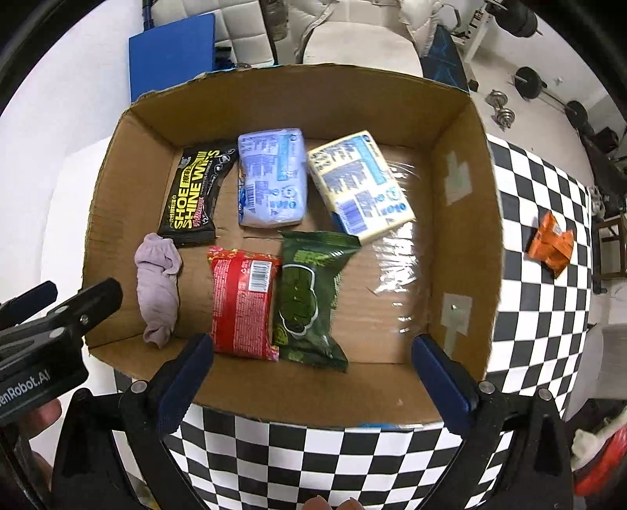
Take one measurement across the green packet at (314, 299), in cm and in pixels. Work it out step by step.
True size ≈ 12.0 cm
Edge pixels: (307, 365), (322, 231)
Size in the image = √((322 − 307)² + (365 − 231)²) = 135 px
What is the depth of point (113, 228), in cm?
18.3
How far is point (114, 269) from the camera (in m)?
0.19
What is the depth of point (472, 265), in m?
0.16
